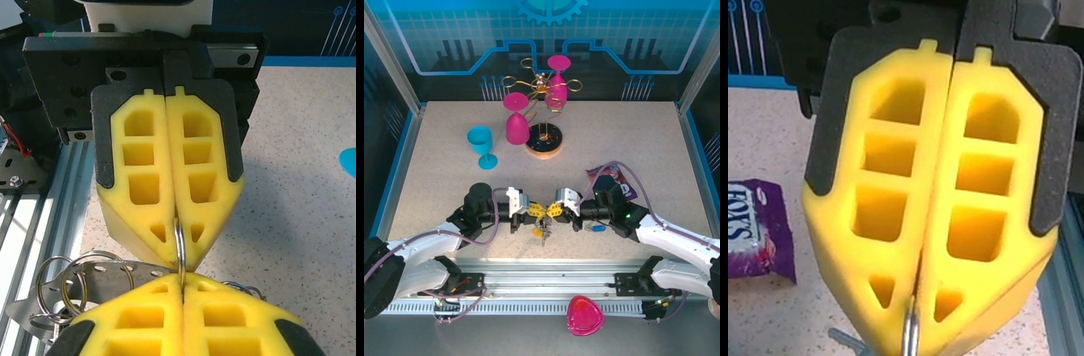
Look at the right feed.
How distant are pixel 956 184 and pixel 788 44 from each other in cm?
6.5

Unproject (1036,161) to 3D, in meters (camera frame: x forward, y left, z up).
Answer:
(0.097, -0.025, 0.003)

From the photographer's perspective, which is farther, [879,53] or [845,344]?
[845,344]

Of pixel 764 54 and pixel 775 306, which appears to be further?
pixel 764 54

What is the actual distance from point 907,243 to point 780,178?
40.5 centimetres

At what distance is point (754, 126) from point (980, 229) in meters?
0.511

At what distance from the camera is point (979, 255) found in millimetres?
103

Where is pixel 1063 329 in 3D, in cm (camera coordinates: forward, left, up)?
(33.3, -10.6, -10.3)

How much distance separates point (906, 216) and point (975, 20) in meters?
0.044

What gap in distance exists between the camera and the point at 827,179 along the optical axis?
0.097m

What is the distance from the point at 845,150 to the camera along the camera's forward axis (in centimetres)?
9.9

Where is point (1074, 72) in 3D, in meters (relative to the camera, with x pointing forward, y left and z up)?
(0.102, -0.034, 0.021)

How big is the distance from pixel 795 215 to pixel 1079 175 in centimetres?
31.4

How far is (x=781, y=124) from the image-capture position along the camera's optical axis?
0.578 metres

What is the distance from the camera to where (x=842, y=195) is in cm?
9.6

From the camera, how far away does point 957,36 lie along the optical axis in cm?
11.0

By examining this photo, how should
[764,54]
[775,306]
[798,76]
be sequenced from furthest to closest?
[764,54], [775,306], [798,76]

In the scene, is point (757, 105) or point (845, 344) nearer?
point (845, 344)

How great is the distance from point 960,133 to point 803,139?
1.531 ft

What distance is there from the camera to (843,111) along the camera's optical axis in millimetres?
102

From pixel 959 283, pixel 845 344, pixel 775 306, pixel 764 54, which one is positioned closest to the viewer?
pixel 959 283

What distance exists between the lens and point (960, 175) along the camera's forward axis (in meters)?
0.102

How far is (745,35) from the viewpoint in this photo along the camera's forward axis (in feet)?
2.304
